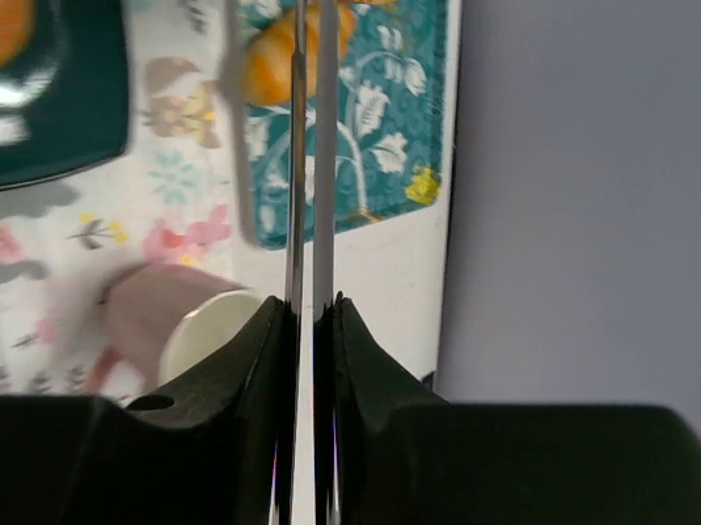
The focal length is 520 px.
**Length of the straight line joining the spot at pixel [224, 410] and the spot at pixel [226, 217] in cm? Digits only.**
34.5

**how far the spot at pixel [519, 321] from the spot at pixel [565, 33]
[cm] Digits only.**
32.3

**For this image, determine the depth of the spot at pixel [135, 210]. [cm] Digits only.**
34.5

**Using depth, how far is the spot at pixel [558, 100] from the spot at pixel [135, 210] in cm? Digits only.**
43.5

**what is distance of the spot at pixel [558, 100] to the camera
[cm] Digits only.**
54.0

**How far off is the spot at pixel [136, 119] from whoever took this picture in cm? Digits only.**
33.3

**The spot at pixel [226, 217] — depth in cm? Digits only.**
40.1

